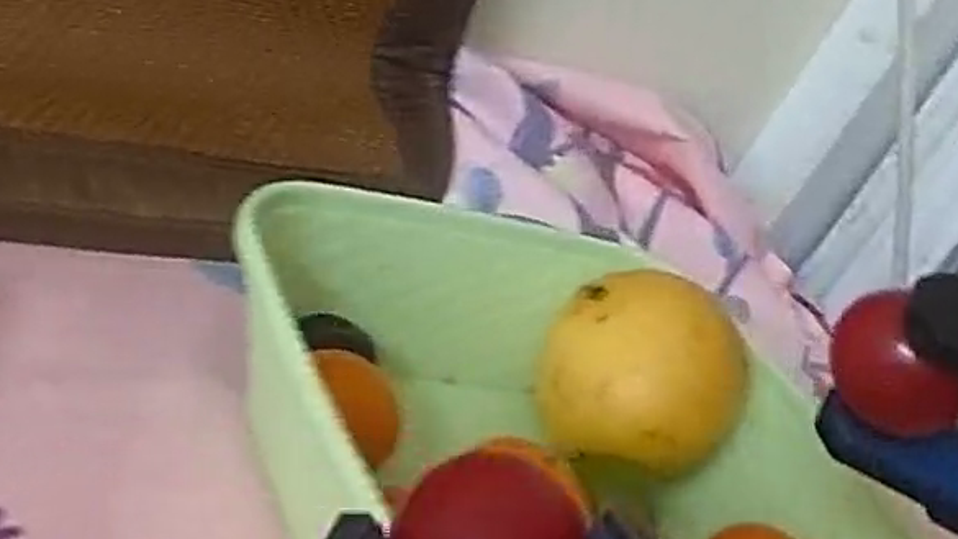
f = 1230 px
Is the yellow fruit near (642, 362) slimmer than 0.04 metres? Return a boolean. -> false
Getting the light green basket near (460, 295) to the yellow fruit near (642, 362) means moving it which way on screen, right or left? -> right
